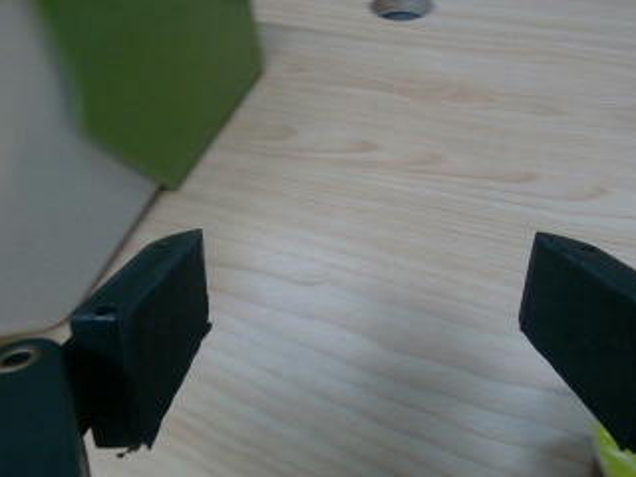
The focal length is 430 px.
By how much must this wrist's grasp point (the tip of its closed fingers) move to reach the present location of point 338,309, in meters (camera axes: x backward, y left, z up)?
(-0.074, 0.001, -0.024)

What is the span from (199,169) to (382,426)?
16.5 cm

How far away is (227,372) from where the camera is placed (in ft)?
0.566

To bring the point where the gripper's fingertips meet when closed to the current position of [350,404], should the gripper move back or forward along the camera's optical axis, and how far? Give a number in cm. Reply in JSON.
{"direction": "forward", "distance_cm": 5.0}

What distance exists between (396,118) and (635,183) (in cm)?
12.9

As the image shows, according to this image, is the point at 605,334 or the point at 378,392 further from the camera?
the point at 378,392

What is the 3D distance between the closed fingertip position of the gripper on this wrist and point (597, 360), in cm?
5.6

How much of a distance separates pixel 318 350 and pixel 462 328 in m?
0.059

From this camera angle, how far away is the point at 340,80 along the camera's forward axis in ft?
0.935

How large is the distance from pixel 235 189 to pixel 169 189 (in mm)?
37

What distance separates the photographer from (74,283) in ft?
0.616

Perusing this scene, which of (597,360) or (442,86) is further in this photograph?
(442,86)

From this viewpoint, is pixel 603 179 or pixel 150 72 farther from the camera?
pixel 603 179

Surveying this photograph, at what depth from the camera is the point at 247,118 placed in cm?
26.8

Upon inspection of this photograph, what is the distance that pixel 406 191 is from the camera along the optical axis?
223 mm

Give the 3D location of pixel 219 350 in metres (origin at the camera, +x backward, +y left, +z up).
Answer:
(-0.179, 0.041, -0.046)

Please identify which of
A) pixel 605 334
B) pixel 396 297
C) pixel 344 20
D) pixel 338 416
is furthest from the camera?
pixel 344 20

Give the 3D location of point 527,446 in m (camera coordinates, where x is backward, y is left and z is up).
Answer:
(-0.149, -0.073, -0.072)

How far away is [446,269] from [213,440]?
0.389 ft

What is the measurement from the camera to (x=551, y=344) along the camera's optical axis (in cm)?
9.0

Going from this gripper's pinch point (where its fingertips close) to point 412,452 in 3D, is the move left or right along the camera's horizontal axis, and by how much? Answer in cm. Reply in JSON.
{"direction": "right", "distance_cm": 2.3}

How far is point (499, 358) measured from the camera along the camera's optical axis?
16.8 centimetres

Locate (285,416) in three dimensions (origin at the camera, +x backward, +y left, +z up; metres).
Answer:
(-0.161, 0.012, -0.066)

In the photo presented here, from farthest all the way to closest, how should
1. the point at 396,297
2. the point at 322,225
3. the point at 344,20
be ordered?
the point at 344,20, the point at 322,225, the point at 396,297

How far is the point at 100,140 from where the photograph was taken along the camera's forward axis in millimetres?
176

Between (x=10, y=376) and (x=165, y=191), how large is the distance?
0.185m

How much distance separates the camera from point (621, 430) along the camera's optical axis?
0.073m
